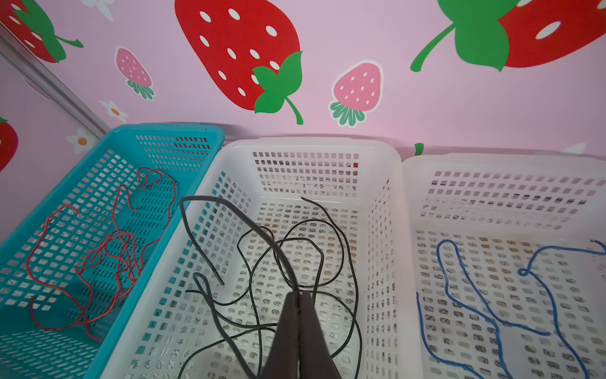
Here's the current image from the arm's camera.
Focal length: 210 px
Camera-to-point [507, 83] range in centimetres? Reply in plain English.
Point [507, 83] appears at a camera distance of 23.6 cm.
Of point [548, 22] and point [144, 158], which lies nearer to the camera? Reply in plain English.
Between point [144, 158] and point [548, 22], the nearer to the camera turns out to be point [548, 22].
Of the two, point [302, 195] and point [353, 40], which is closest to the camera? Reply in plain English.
Measured from the camera, the closer of point [302, 195] and point [353, 40] is point [353, 40].
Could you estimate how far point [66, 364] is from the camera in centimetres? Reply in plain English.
Measured from the camera, point [66, 364] is 24.4 cm away.
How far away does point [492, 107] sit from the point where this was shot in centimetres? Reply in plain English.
The z-distance from the camera to point [492, 107] is 25.8 cm.
